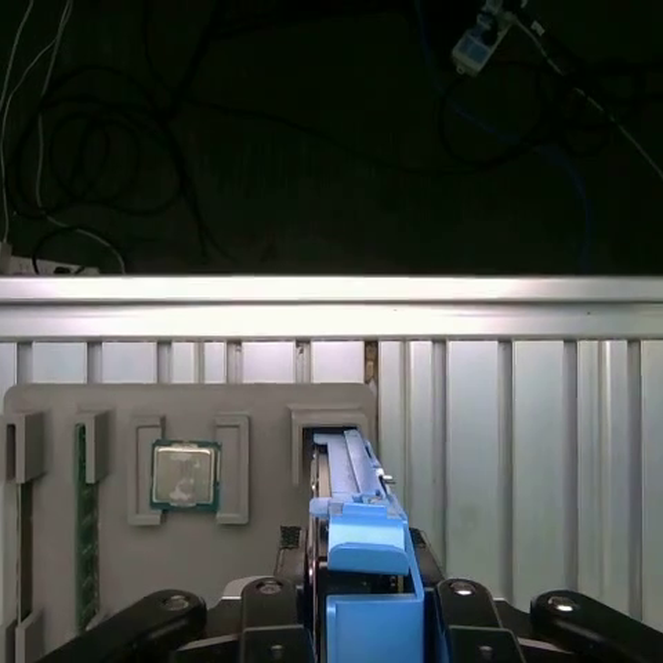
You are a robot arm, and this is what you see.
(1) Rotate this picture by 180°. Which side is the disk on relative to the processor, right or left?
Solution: Left.
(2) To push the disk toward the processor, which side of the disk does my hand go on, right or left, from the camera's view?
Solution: Right.
